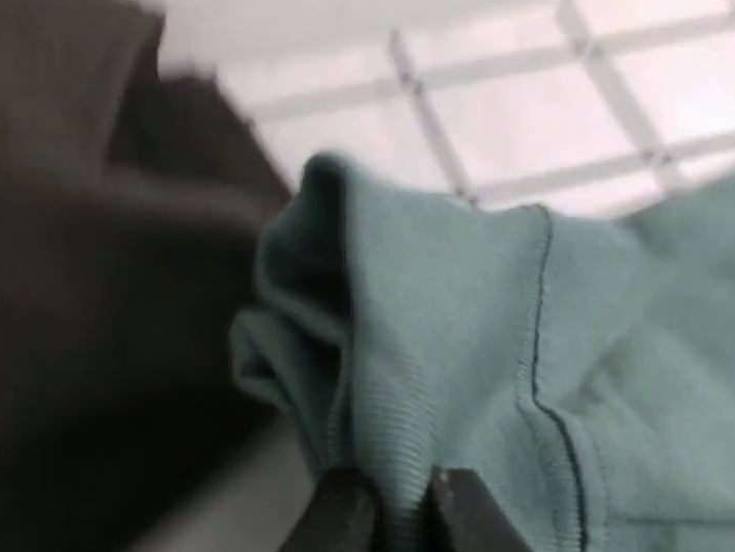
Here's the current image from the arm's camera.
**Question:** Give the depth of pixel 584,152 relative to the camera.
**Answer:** 0.216 m

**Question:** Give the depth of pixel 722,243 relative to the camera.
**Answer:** 0.188 m

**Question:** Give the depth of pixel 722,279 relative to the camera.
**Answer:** 0.183 m

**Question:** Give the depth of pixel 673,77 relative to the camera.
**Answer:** 0.230 m

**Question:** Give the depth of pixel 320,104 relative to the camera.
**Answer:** 0.224 m

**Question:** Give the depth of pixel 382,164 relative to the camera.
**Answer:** 0.212 m

